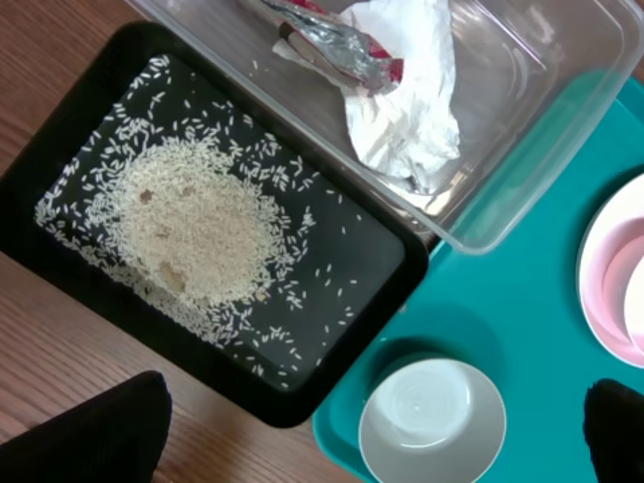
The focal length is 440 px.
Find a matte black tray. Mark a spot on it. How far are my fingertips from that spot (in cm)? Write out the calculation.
Where the fingertips would meet: pixel (375, 397), depth ≈ 9.5 cm
Matte black tray: pixel (353, 248), depth ≈ 36.2 cm
Forward = object depth − fingertip depth = 36.2 − 9.5 = 26.7 cm
Right of the fingertips ≈ -2.1 cm
Down from the fingertips ≈ -2.9 cm
Distance = √(forward² + right² + down²) = √(26.7² + (-2.1)² + (-2.9)²) = 26.9 cm
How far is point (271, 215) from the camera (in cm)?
34.8
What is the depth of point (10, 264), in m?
0.33
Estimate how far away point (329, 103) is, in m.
0.34
